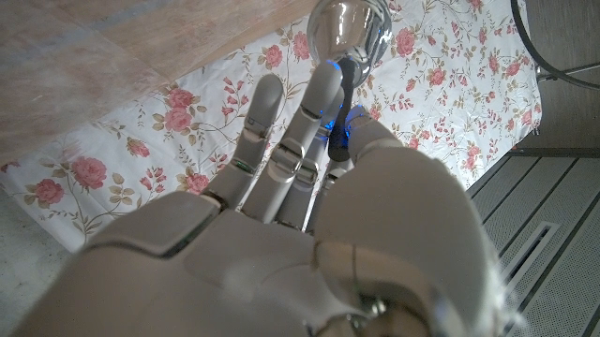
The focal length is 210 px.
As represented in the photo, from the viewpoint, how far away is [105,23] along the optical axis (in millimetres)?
236

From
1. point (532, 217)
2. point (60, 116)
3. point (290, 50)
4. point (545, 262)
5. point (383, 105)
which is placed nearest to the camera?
point (60, 116)

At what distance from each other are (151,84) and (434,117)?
2.996 feet

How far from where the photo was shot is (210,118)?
0.55m

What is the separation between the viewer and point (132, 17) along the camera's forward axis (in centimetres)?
24.9

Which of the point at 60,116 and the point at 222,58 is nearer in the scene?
the point at 60,116

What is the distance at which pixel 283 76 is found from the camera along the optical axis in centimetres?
60.1

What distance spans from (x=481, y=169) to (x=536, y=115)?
0.41m

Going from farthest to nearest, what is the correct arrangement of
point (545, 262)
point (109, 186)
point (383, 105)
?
point (545, 262) → point (383, 105) → point (109, 186)

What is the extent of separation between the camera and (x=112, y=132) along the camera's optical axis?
18.38 inches

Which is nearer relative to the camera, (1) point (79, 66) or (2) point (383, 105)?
(1) point (79, 66)

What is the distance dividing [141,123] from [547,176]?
251.6 centimetres

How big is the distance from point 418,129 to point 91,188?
991 millimetres

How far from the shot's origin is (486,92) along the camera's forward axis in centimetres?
89.1

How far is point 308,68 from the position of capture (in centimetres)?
62.0

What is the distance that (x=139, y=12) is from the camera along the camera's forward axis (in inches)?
9.78

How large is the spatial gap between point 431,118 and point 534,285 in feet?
3.61

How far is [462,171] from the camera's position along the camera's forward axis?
0.91 meters

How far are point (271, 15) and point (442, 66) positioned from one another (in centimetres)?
68.8

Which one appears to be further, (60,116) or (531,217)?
(531,217)

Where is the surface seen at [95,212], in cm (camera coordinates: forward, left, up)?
(48.0, 48.1, -7.9)

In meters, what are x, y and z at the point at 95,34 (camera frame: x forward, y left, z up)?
(0.239, 0.239, 0.151)

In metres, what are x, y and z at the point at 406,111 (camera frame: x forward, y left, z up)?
(0.764, -0.377, 0.218)
